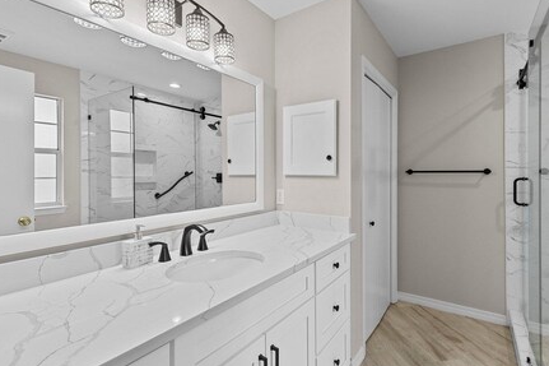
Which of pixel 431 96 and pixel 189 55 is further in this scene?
pixel 431 96

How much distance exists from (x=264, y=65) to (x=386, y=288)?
2.18 meters

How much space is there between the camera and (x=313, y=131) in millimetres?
1882

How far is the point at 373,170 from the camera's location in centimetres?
227

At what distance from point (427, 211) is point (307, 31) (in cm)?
193

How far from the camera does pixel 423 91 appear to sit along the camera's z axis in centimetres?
267

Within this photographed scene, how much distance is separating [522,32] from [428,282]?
2.28 m

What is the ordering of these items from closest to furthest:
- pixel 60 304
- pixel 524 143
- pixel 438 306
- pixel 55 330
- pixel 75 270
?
1. pixel 55 330
2. pixel 60 304
3. pixel 75 270
4. pixel 524 143
5. pixel 438 306

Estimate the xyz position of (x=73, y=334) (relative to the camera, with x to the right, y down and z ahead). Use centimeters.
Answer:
(-46, 35, 72)

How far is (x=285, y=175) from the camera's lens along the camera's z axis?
2.05m

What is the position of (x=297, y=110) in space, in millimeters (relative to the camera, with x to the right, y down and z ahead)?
(164, -495, 1955)

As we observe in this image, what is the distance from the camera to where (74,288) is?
1.00m

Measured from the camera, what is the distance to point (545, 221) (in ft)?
4.92

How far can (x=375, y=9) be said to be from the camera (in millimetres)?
1985

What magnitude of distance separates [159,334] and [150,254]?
0.60m

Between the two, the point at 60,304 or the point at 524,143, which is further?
the point at 524,143

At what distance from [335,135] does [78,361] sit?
156 cm

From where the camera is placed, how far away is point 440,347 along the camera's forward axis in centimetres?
210

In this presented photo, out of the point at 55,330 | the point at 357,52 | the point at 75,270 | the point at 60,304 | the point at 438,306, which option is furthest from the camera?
the point at 438,306

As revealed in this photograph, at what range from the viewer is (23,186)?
1034 mm

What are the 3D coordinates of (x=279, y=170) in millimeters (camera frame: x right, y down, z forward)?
(47, -97, 2100)

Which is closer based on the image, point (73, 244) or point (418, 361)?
point (73, 244)

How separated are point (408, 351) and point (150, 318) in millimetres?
1997
